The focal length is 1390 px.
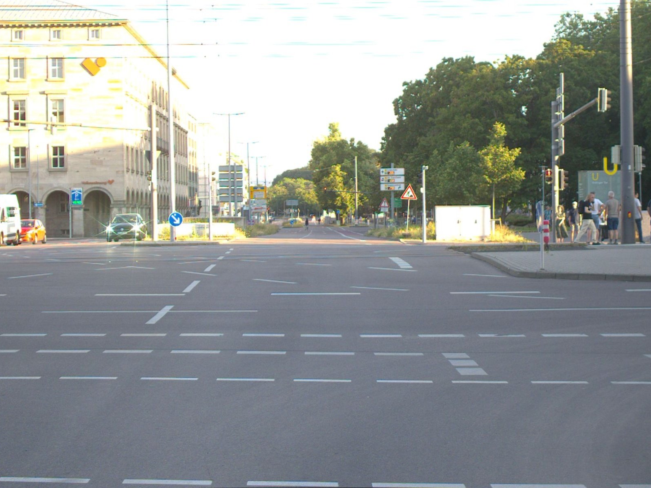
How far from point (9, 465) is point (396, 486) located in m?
2.34

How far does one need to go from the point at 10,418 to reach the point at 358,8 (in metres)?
27.0

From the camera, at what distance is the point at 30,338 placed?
52.7 ft

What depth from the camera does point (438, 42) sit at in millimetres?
36284

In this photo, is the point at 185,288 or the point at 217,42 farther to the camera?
the point at 217,42

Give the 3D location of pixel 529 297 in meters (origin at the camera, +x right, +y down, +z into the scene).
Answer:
(3.19, 0.84, 21.91)

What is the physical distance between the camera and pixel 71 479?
7.93m

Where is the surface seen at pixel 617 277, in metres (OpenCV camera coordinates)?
(5.24, 0.60, 25.12)

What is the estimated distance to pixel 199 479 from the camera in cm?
806

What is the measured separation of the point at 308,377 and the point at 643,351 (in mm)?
4332

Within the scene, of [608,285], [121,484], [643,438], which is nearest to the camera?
[121,484]

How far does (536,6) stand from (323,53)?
20.3ft

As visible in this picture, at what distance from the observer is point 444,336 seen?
16.5 metres

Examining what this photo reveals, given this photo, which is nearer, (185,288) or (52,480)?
(52,480)

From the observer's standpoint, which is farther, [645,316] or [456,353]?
[645,316]

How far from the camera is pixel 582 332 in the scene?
16742mm

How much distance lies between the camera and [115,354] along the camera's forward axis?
14.4 metres

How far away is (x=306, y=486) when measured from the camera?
8.01 meters

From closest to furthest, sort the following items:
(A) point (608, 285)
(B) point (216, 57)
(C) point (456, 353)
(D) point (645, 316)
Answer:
1. (C) point (456, 353)
2. (D) point (645, 316)
3. (A) point (608, 285)
4. (B) point (216, 57)

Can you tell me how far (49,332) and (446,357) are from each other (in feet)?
16.9

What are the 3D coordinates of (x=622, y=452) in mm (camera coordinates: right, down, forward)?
(1933, 1352, 9111)

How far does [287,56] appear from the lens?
3892cm

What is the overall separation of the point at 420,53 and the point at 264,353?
83.8 ft
